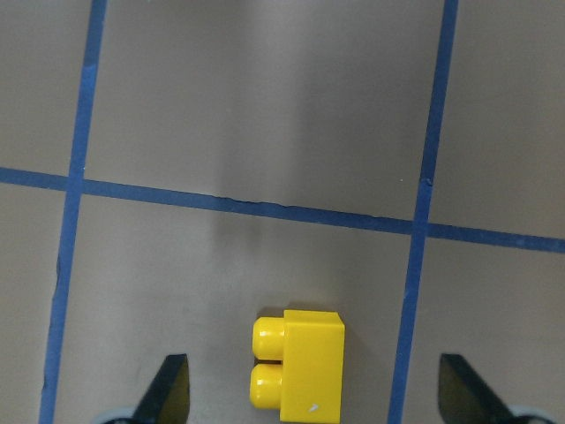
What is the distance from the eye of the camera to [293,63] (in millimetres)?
280

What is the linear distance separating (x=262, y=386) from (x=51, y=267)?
162 millimetres

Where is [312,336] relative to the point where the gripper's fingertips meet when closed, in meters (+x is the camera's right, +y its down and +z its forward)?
(0.004, 0.018, 0.094)

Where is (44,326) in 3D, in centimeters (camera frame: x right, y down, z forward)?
(-16.3, 7.6, 27.7)

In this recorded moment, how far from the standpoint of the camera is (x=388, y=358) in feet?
0.938

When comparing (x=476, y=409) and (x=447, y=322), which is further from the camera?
(x=447, y=322)

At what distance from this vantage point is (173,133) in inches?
10.94

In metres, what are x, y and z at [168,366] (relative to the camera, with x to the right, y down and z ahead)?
(-0.038, 0.050, 0.135)

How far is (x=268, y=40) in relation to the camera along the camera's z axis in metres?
0.279

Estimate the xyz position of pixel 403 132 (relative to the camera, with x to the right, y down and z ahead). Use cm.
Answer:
(8.2, -5.6, 28.3)

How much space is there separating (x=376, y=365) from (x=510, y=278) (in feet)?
0.369

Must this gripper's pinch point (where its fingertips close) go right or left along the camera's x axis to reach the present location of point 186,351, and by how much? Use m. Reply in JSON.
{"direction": "left", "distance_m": 0.080}

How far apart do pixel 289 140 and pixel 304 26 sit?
78 mm

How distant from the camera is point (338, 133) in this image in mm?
282

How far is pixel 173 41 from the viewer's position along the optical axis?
27.7 cm

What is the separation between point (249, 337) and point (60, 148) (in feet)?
0.595

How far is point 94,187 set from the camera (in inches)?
10.90

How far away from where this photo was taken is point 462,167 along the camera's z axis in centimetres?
28.5

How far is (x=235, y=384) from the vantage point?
28.3 centimetres

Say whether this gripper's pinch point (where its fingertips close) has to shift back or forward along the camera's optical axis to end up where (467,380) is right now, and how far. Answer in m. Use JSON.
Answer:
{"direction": "back", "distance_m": 0.036}

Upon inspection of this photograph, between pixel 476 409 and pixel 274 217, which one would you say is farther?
pixel 274 217

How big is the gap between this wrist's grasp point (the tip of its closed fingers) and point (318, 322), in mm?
98

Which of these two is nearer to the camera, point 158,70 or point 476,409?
point 476,409

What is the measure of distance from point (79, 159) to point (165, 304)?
114 mm

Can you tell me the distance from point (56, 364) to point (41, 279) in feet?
0.192
